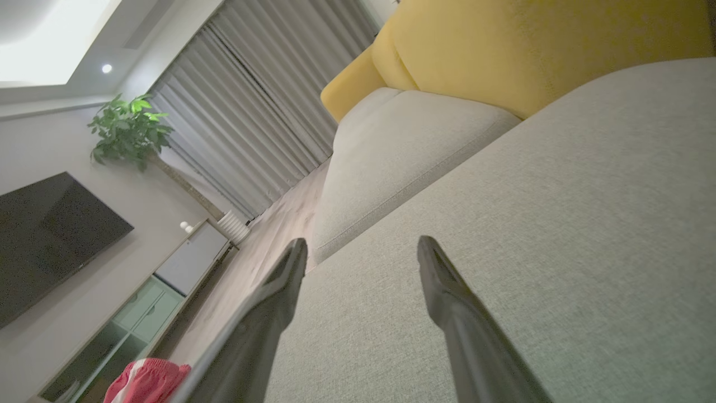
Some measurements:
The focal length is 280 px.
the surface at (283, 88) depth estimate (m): 3.34
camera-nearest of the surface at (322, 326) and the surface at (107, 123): surface at (322, 326)
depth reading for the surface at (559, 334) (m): 0.16
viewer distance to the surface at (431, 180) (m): 0.57
